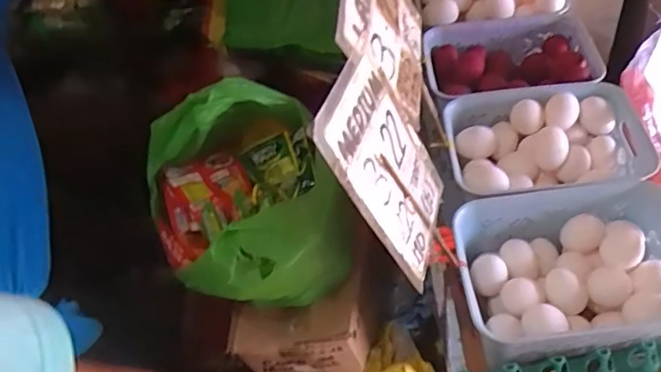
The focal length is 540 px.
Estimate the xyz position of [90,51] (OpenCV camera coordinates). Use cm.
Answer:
(-57.5, -33.2, 143.9)

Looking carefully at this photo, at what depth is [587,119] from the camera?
0.700 m

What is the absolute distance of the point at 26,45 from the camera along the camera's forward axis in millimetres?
1407

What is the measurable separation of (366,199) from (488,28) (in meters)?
0.550

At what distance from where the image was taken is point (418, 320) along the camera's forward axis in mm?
1122

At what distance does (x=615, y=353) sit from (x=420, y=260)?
24.9 cm

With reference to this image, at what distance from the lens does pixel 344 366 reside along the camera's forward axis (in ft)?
3.126

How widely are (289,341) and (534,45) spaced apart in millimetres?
621

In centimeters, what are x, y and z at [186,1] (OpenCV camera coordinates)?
(-33.5, -44.1, 136.3)

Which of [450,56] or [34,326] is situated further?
[450,56]

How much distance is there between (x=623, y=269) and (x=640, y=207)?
0.096 m

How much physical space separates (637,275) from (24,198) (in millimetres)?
904

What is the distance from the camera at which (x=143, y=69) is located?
1.482m

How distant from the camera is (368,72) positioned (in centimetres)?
44.6

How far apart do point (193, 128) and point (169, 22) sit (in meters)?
0.744

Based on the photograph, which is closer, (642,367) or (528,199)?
(642,367)

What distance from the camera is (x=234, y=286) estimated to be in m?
0.771

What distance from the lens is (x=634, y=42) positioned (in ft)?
5.400

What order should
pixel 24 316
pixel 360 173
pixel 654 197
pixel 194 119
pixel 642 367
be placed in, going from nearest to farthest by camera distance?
pixel 24 316 < pixel 360 173 < pixel 642 367 < pixel 654 197 < pixel 194 119

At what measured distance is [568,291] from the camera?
1.802 feet

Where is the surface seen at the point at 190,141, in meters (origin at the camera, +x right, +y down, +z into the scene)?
(-0.195, -0.065, 0.825)

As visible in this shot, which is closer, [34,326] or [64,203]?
[34,326]

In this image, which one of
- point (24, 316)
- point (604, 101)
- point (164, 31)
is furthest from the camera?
point (164, 31)
